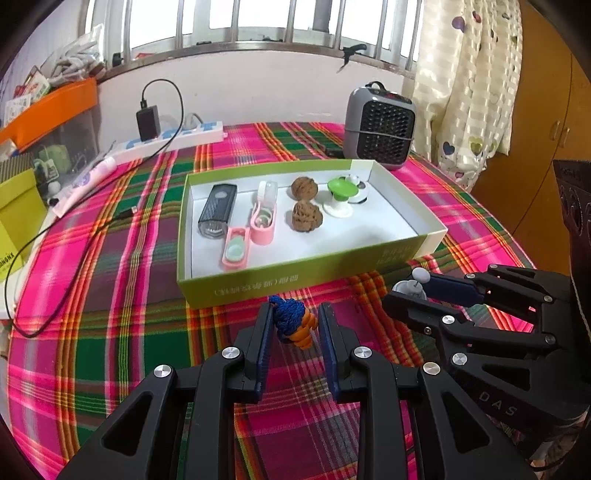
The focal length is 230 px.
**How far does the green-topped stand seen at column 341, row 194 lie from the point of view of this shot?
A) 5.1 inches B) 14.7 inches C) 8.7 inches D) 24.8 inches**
C

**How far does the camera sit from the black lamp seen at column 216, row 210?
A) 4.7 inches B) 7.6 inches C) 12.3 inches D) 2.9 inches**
B

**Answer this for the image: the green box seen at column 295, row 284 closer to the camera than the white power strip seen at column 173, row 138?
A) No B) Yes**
B

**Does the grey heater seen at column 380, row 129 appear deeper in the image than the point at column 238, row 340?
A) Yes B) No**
A

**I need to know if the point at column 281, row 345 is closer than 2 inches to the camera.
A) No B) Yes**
A

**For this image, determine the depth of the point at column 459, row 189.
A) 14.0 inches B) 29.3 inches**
A

